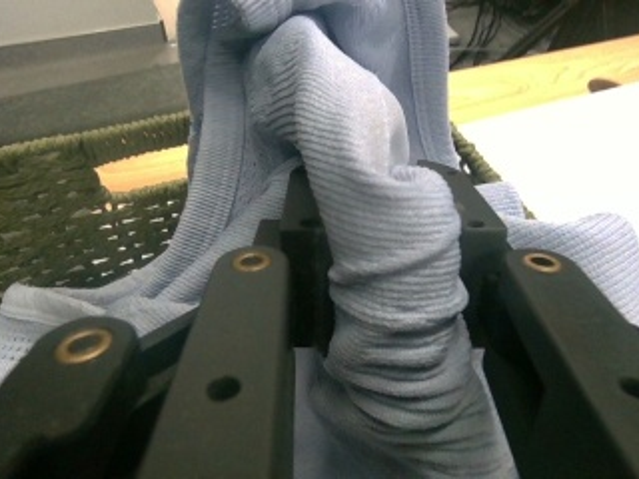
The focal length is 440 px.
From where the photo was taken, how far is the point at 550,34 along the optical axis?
1.470 m

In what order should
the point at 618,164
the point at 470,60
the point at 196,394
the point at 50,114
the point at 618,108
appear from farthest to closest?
the point at 470,60 → the point at 50,114 → the point at 618,108 → the point at 618,164 → the point at 196,394

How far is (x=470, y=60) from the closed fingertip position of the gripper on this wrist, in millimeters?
1751

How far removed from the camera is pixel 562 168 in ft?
1.216

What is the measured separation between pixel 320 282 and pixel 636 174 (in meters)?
0.410

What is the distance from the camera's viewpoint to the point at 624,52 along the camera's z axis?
20.97 inches

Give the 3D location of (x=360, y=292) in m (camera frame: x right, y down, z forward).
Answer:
(0.008, 0.010, 0.081)

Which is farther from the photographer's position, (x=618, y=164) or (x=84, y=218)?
(x=618, y=164)

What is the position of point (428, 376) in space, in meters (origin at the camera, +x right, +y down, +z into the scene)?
(0.020, 0.026, 0.080)

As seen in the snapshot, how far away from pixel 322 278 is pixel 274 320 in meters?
0.023

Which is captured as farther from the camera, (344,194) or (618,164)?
(618,164)

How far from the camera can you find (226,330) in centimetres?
6.3

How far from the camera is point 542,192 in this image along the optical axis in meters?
0.352

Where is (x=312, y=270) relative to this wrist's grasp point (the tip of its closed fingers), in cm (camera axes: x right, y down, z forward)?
(-1.2, 1.1, -2.1)

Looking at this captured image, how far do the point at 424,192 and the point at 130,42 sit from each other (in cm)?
168.1

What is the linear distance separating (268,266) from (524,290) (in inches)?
1.71

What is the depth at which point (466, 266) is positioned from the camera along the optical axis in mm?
84

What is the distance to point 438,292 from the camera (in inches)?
3.07

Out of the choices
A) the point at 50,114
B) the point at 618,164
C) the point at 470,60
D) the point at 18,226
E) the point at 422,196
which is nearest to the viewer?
the point at 422,196

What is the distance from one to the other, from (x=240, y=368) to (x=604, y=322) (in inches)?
2.09

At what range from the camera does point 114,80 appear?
1.409 meters

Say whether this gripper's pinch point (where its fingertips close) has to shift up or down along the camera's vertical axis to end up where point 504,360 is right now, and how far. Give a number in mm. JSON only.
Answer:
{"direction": "down", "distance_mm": 27}

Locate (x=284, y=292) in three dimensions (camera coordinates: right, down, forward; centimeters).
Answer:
(-0.6, 0.9, 7.1)

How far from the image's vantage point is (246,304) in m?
0.068

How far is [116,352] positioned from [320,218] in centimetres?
4.3

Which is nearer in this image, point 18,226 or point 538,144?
point 18,226

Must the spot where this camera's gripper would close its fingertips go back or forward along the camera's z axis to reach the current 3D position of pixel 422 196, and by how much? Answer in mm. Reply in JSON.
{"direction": "back", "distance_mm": 30}
